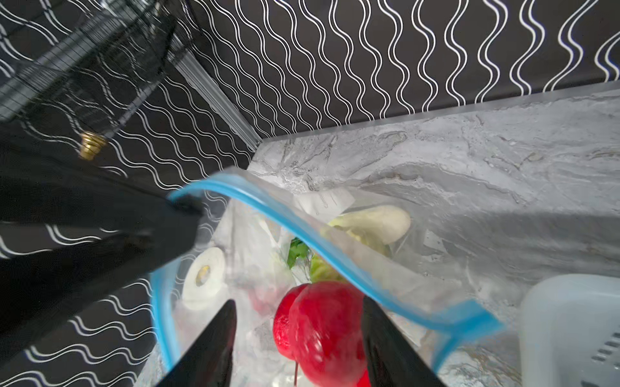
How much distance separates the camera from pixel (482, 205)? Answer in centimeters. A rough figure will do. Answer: 28
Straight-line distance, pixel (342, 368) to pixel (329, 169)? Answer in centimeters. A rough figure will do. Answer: 36
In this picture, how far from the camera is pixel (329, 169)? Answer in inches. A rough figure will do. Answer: 18
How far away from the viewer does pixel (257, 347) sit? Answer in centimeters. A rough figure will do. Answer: 33
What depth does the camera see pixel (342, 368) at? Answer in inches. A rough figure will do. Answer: 5
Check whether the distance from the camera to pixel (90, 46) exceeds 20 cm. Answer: yes
